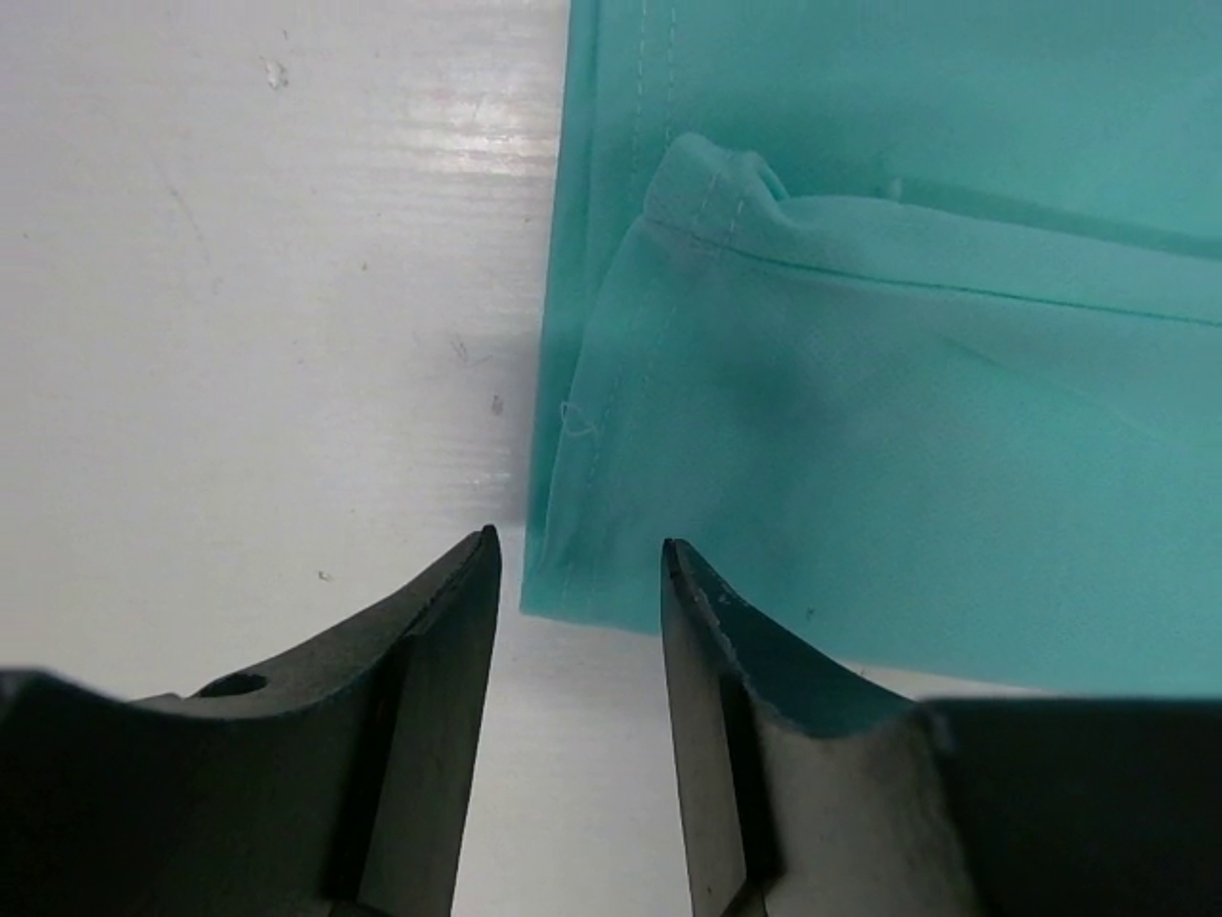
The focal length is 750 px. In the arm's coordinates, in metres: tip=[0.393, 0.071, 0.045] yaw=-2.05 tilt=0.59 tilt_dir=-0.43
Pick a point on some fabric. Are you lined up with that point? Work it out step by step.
Fabric: at (913, 386)
Where the gripper would land: (588, 504)
Error right in the picture ≈ 0.072 m
Error up in the picture ≈ 0.028 m
Picture right, in the arm's axes = (cos(yaw), sin(yaw)) = (cos(-2.05), sin(-2.05)) = (-0.461, -0.887)
Picture up, in the arm's axes = (-sin(yaw), cos(yaw)) = (0.887, -0.461)
Move = error right × picture right + error up × picture up = 0.072 × (-0.461, -0.887) + 0.028 × (0.887, -0.461) = (-0.008, -0.077) m
Target = tip + move = (0.393, 0.071) + (-0.008, -0.077) = (0.385, -0.006) m
Length of the move = √((-0.008)² + (-0.077)²) = 0.077 m
Lined up (within 0.02 m)? 0.077 ≥ 0.02, so no
